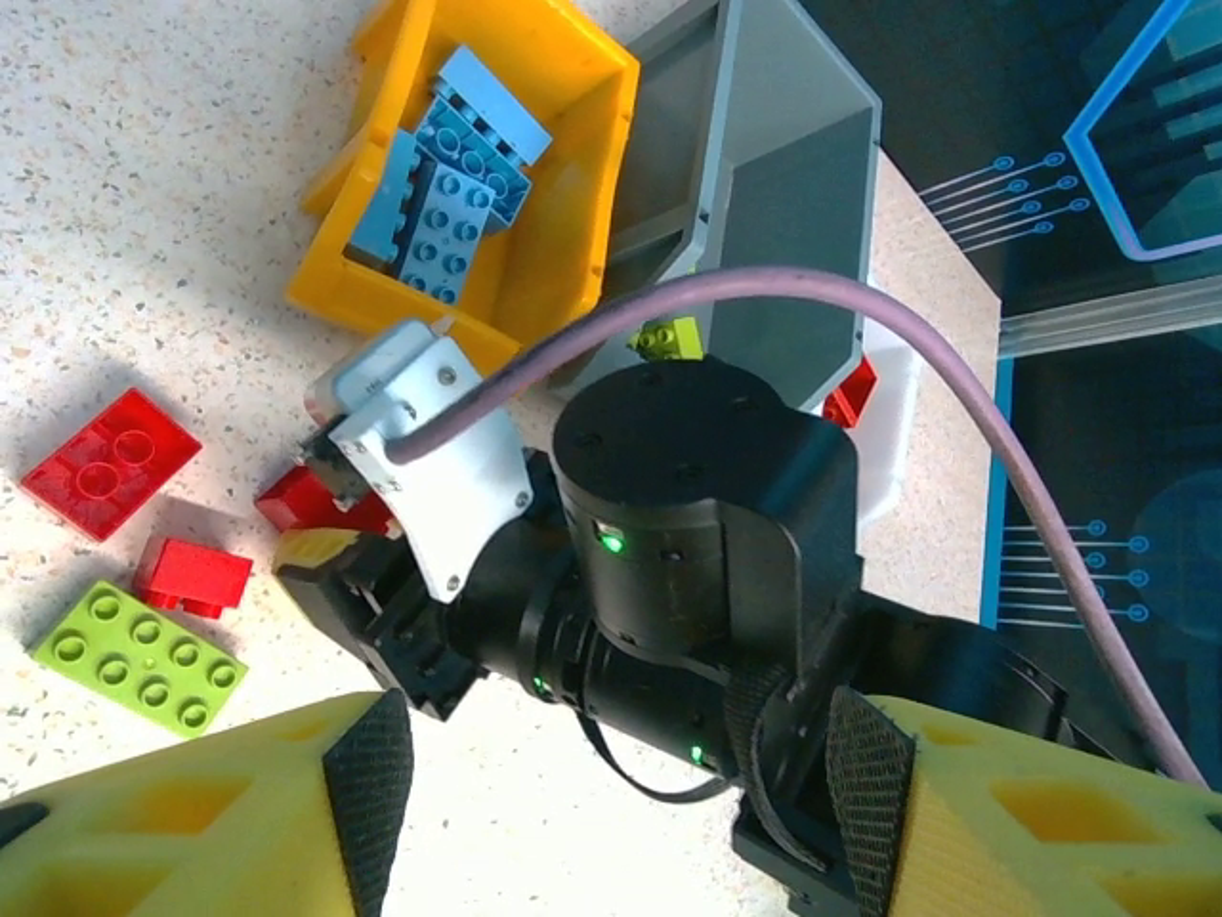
**Question:** Is the lime green lego at <117, 648> closer to the image's right edge than to its left edge? Format: JSON
**Answer:** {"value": "no"}

**Question:** Which is safer from a crop that removes the top part of the photo, the lime green lego at <117, 648> or the light blue lego at <464, 77>? Format: JSON
**Answer:** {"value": "the lime green lego"}

**Question:** Scanning this photo from bottom to top, which of the lime green lego at <117, 648> or the light blue lego at <464, 77> do you reach last? Format: JSON
**Answer:** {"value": "the light blue lego"}

**Question:** Which way in the image would the light blue lego at <464, 77> need to slide to cover the lime green lego at <117, 648>, right or left? Format: JSON
**Answer:** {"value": "left"}

